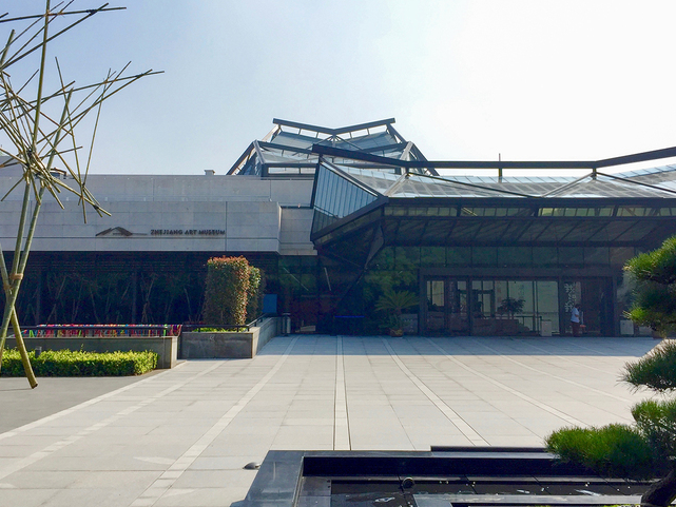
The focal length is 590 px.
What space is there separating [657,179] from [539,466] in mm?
27785

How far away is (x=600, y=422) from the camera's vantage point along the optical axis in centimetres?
960

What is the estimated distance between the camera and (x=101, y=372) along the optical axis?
15.4 metres

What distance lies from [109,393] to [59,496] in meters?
7.05

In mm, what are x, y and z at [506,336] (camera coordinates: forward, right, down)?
(28653, 8242, 4055)

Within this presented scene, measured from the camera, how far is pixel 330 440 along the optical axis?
8244 mm

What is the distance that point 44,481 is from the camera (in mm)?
6379

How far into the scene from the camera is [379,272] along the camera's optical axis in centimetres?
2953

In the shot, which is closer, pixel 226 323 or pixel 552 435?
pixel 552 435

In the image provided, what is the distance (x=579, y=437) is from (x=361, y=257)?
2679 centimetres

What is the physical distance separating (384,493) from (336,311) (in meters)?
25.6

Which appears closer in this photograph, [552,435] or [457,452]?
[552,435]

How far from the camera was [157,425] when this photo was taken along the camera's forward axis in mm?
9297

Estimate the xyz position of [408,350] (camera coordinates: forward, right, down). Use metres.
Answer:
(22.64, 2.73, 3.73)

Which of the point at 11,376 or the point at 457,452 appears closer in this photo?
the point at 457,452

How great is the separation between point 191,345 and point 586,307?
65.6 feet

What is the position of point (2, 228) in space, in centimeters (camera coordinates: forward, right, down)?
(2933, -1675, -128)

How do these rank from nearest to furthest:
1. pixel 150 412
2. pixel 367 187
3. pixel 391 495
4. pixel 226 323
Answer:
1. pixel 391 495
2. pixel 150 412
3. pixel 226 323
4. pixel 367 187

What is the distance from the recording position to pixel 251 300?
24.3 metres

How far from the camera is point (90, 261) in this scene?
102ft

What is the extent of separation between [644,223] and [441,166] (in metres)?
10.0

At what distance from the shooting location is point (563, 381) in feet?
48.3

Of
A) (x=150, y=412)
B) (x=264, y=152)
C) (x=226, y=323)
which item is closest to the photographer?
(x=150, y=412)
